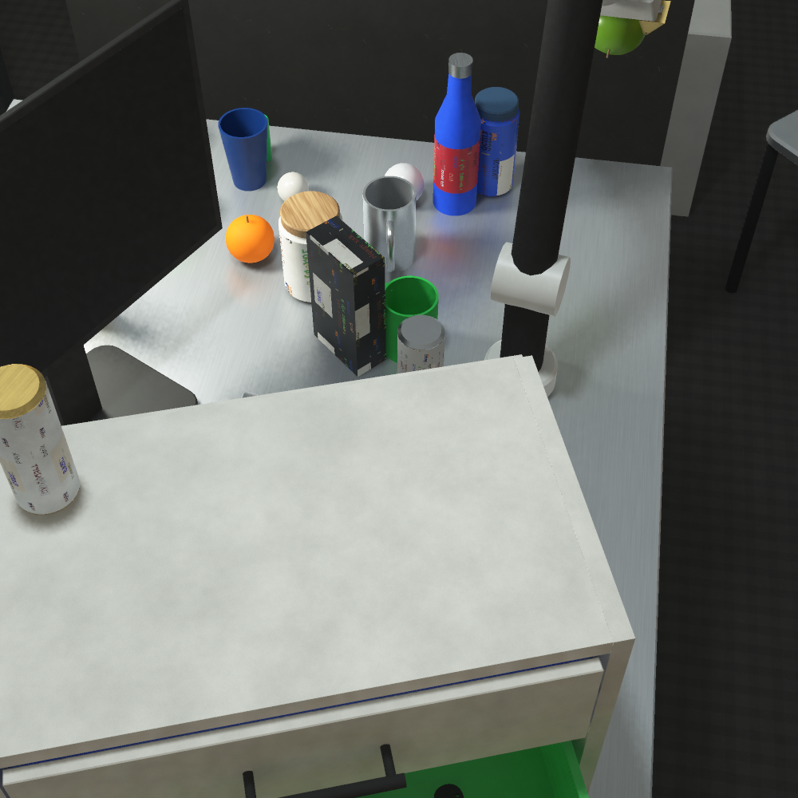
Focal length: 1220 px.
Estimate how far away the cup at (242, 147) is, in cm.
166.6
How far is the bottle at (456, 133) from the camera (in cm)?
157.2
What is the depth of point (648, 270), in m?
1.609
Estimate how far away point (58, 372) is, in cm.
134.7
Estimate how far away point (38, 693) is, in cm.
90.0
